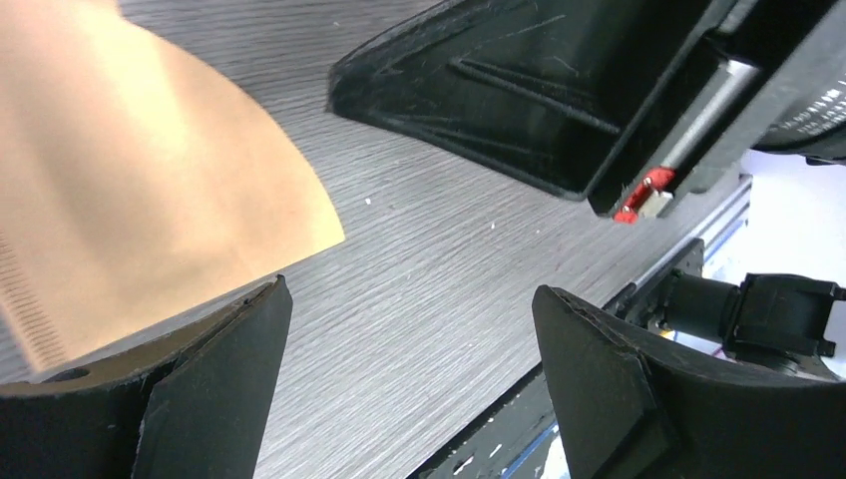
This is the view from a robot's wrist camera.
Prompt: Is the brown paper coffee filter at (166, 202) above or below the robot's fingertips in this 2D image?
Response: above

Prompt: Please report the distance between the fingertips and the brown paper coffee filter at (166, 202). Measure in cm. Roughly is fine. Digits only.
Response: 9

